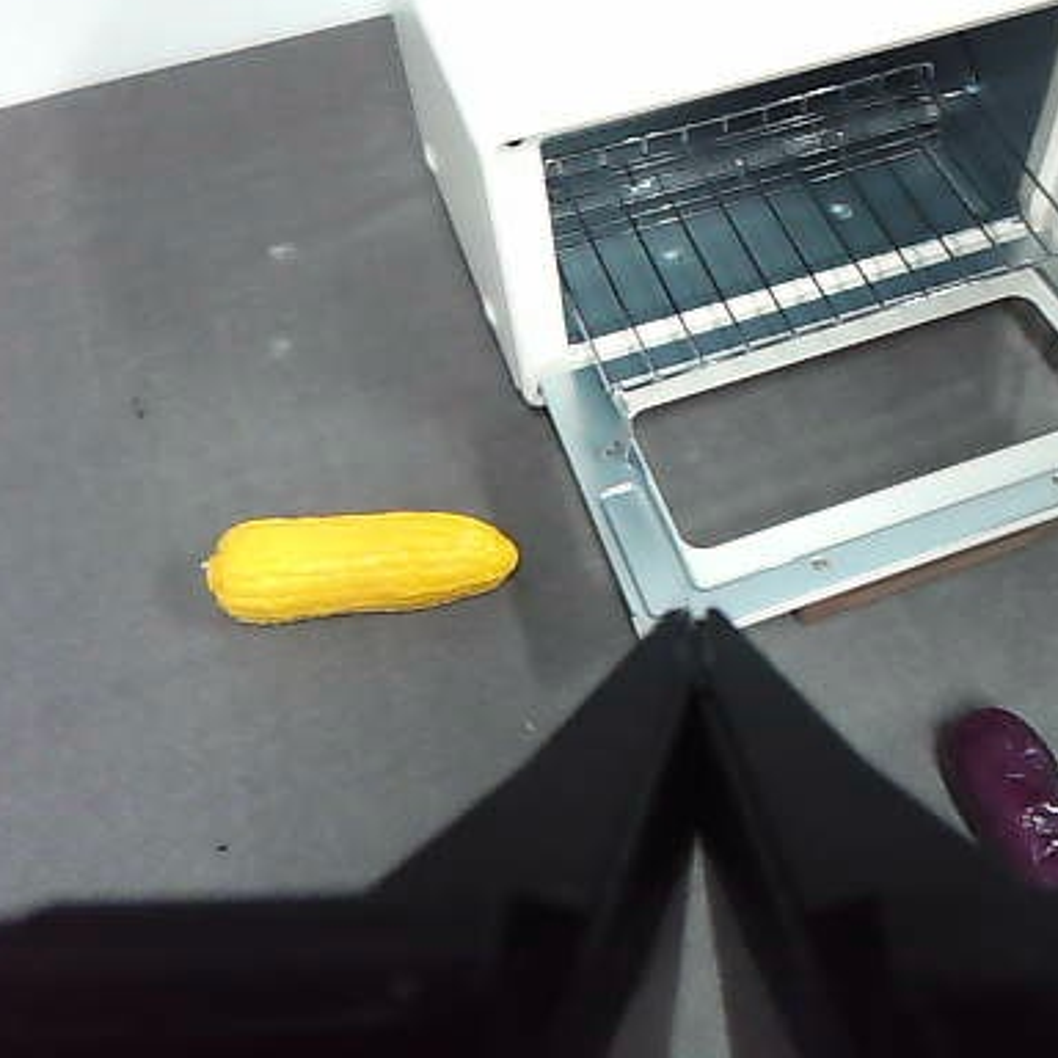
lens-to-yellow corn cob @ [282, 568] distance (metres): 0.555
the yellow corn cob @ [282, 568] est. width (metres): 0.042
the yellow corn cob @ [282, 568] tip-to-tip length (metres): 0.135
